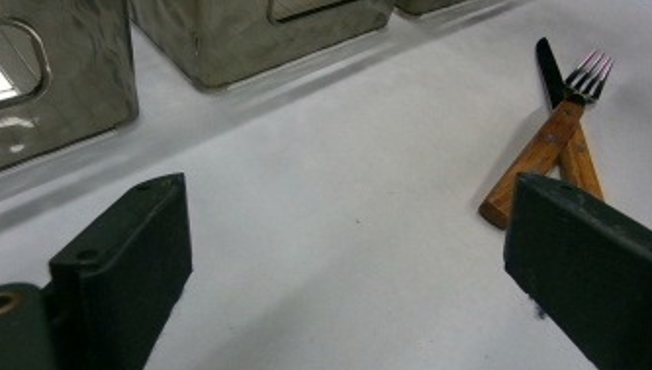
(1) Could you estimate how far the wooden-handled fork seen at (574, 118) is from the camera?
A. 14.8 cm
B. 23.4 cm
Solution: B
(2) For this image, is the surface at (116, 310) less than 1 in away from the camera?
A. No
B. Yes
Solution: A
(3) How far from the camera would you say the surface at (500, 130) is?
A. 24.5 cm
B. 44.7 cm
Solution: A
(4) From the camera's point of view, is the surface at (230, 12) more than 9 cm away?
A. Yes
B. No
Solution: A
